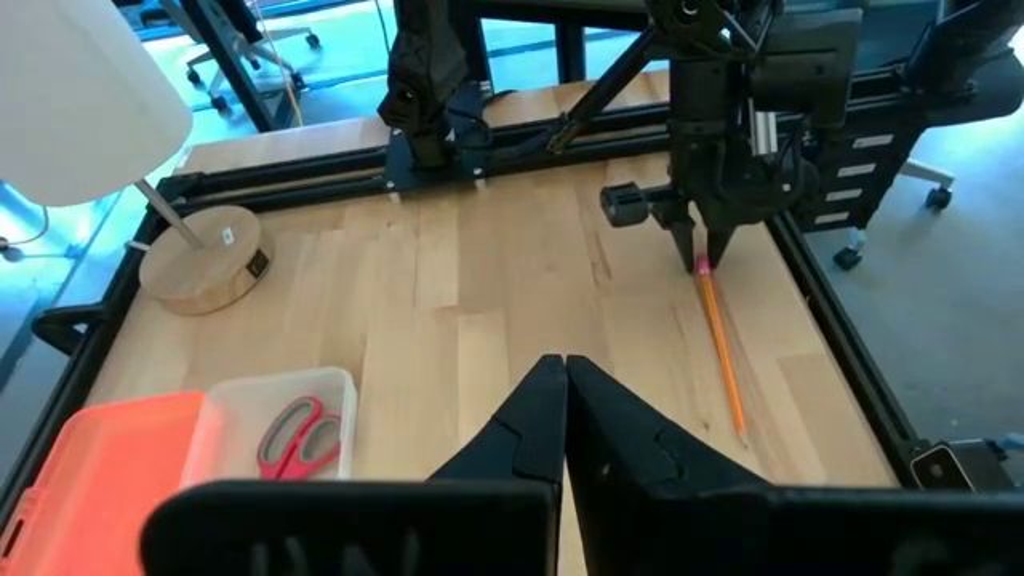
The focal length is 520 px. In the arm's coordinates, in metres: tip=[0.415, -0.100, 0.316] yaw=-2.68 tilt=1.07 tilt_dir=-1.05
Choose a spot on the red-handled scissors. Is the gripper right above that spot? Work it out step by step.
Red-handled scissors: at (300, 445)
Going straight down, the gripper lands: below the picture
Error right in the picture ≈ -0.232 m
Error up in the picture ≈ 0.133 m
Picture right, in the arm's axes = (cos(yaw), sin(yaw)) = (cos(-2.68), sin(-2.68)) = (-0.895, -0.445)
Picture up, in the arm's axes = (-sin(yaw), cos(yaw)) = (0.445, -0.895)
Move = error right × picture right + error up × picture up = -0.232 × (-0.895, -0.445) + 0.133 × (0.445, -0.895) = (0.267, -0.016) m
New position = tip + move = (0.415, -0.100) + (0.267, -0.016) = (0.682, -0.116) m
Length of the move = √(0.267² + (-0.016)²) = 0.267 m
Lined up (within 0.02 m)? 0.267 ≥ 0.02, so no
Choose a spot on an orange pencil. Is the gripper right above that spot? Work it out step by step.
Orange pencil: at (701, 258)
Going straight down, the gripper lands: below the picture
Error right in the picture ≈ 0.141 m
Error up in the picture ≈ 0.306 m
Picture right, in the arm's axes = (cos(yaw), sin(yaw)) = (cos(-2.68), sin(-2.68)) = (-0.895, -0.445)
Picture up, in the arm's axes = (-sin(yaw), cos(yaw)) = (0.445, -0.895)
Move = error right × picture right + error up × picture up = 0.141 × (-0.895, -0.445) + 0.306 × (0.445, -0.895) = (0.010, -0.337) m
New position = tip + move = (0.415, -0.100) + (0.010, -0.337) = (0.425, -0.437) m
Length of the move = √(0.010² + (-0.337)²) = 0.337 m
Lined up (within 0.02 m)? 0.337 ≥ 0.02, so no
